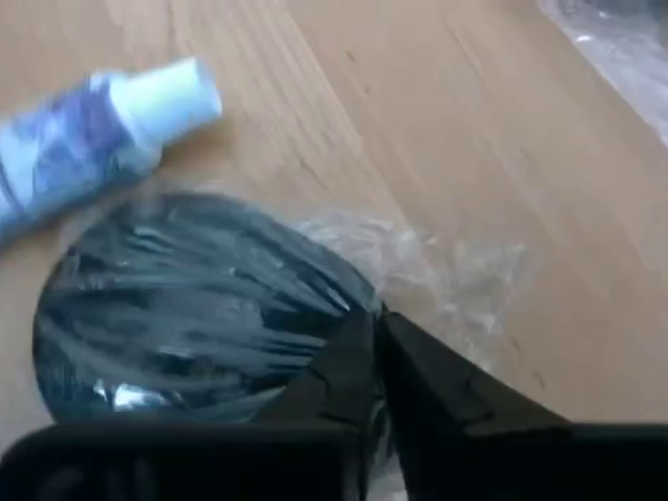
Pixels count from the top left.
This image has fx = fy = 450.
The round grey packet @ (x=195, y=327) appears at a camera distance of 101 millimeters.
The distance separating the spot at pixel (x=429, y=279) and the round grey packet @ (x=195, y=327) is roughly 54 millimeters.
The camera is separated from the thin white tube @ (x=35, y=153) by 102 millimeters.
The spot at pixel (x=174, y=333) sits 101 millimeters from the camera.
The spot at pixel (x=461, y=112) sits 105 millimeters from the camera.
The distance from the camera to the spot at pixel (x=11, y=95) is 107 millimeters.
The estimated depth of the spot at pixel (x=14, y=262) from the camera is 107 millimeters.
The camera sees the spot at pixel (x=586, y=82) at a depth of 104 millimeters.
